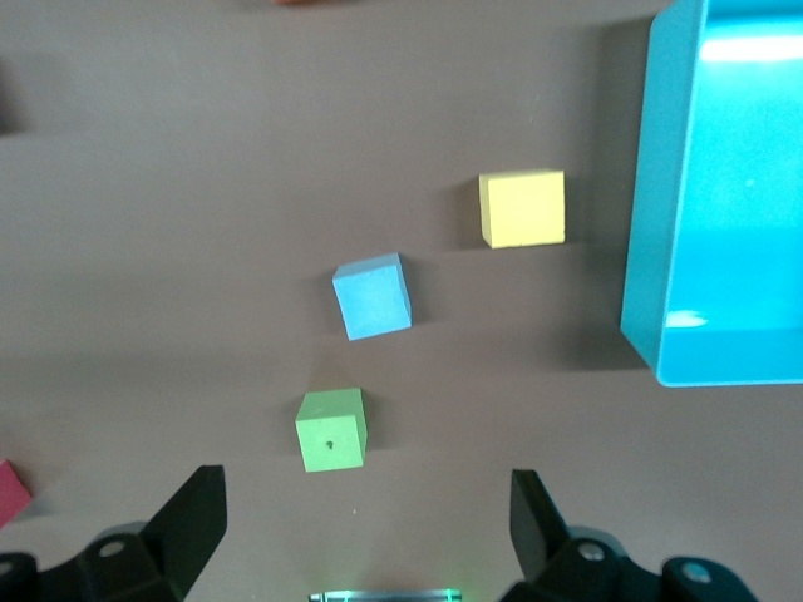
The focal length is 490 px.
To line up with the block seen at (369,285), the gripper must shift left.
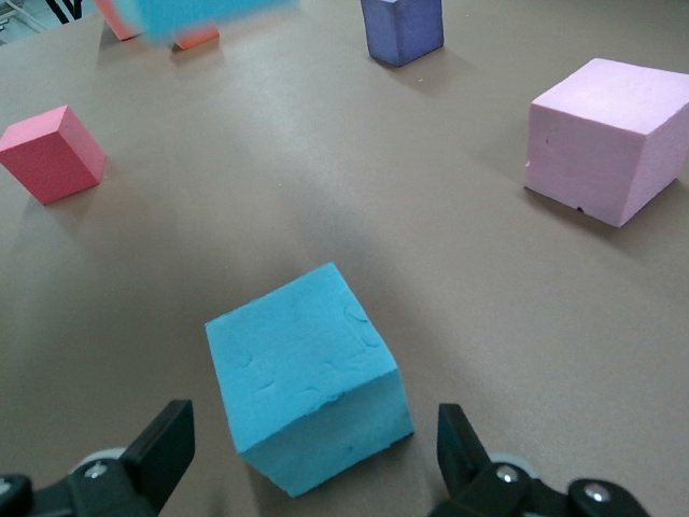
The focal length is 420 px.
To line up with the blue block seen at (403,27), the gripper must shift right.
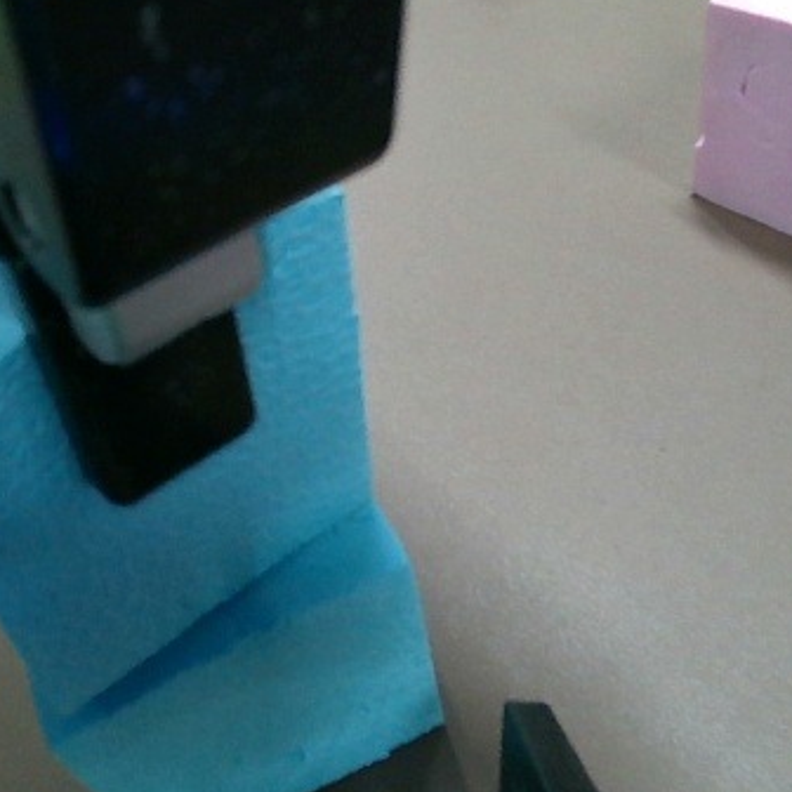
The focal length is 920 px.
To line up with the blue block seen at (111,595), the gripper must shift left.
